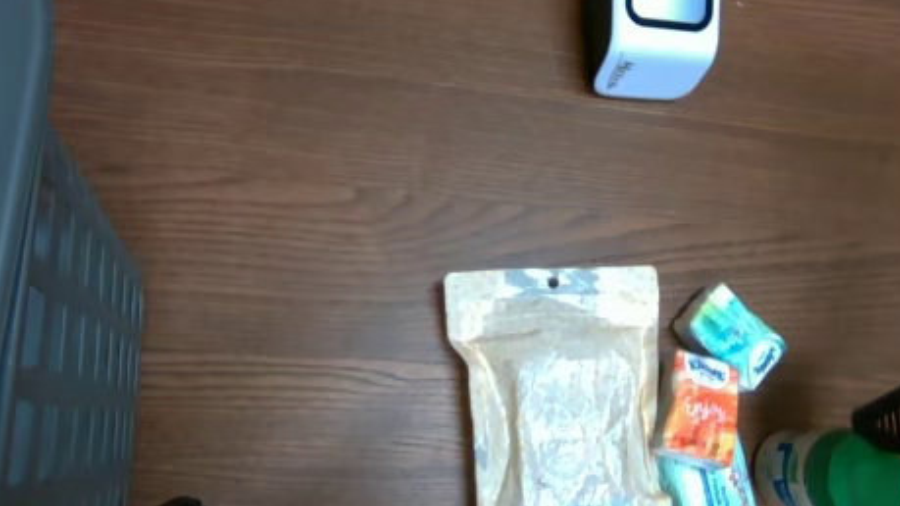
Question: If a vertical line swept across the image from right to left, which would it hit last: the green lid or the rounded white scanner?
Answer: The rounded white scanner.

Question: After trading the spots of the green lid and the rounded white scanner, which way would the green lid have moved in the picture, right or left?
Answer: Left.

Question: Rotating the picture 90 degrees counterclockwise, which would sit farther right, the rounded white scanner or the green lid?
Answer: The green lid.

